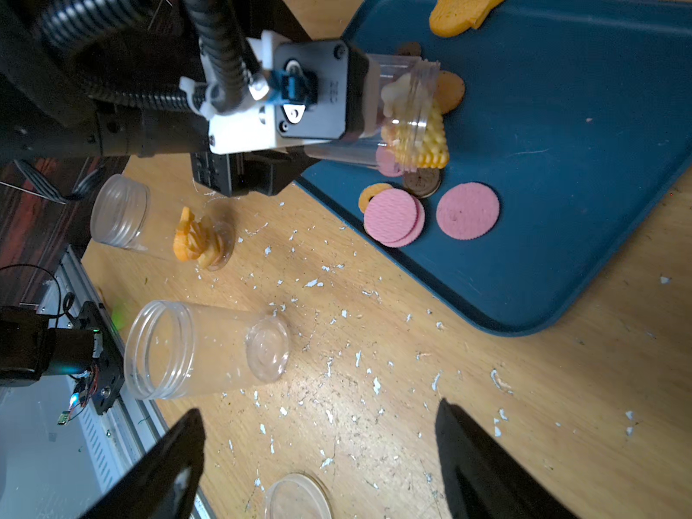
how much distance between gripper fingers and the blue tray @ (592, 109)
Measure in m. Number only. 0.254
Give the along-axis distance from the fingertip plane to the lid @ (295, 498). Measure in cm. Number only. 7.2
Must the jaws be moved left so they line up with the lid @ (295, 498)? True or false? true
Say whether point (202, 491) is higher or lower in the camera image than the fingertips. lower
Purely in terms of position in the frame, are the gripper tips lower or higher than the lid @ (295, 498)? higher
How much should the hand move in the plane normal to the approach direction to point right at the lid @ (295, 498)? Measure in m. left: 0.019; down: 0.192
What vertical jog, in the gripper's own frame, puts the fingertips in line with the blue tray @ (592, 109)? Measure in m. up: 0.084
